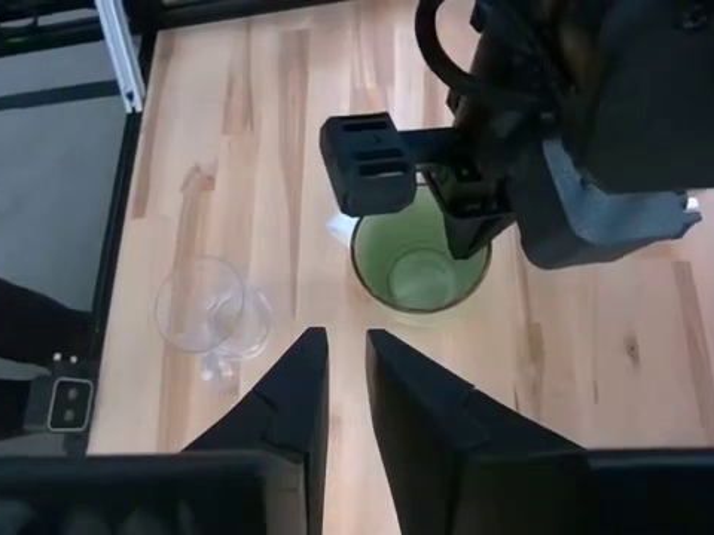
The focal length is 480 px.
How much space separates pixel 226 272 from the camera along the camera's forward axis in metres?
0.44

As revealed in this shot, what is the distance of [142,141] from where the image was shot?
0.50 meters

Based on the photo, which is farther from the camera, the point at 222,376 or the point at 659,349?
the point at 222,376

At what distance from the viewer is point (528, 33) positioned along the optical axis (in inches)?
7.02

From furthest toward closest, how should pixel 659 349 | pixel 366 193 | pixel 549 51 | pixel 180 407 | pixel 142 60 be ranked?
pixel 142 60 → pixel 180 407 → pixel 659 349 → pixel 366 193 → pixel 549 51

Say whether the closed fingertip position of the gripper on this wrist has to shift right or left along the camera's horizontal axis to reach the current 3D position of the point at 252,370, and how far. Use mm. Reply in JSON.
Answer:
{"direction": "left", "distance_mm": 91}

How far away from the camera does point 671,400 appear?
1.187 ft

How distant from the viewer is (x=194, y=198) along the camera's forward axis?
46.9cm

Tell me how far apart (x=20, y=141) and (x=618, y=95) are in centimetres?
194.1

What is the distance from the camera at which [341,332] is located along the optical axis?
0.41 m

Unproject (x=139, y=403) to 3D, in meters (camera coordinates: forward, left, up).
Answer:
(0.413, 0.194, -0.122)

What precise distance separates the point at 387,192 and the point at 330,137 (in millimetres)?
39

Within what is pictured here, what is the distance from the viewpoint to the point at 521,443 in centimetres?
6.3

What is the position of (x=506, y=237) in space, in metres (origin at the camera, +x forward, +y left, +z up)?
(0.414, -0.123, 0.025)

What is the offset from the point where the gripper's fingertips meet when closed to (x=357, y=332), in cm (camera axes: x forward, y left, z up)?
(29.8, 0.0, -3.6)

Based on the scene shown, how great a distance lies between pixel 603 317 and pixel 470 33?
0.959ft

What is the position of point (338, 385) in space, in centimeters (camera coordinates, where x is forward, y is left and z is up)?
(39.6, 1.6, -9.7)

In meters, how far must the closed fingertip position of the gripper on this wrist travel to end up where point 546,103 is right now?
0.14

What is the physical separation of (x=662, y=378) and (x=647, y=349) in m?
0.02

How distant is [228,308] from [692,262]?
374mm

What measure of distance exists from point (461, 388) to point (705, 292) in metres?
0.39

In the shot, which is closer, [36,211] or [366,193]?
[366,193]

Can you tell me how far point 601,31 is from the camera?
0.12 m

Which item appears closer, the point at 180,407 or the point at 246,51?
the point at 180,407

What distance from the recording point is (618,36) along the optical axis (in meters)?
0.12

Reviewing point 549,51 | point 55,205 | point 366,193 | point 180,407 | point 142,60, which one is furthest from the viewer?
point 55,205

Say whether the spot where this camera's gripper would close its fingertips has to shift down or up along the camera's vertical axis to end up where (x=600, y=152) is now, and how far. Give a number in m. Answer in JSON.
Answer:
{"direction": "up", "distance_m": 0.051}
